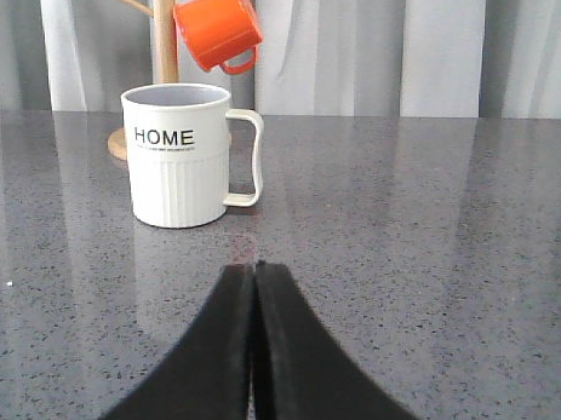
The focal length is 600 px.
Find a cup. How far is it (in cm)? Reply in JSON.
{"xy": [179, 156], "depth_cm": 42.8}
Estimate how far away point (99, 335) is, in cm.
33.0
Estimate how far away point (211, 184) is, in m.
0.450
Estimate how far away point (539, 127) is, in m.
0.707
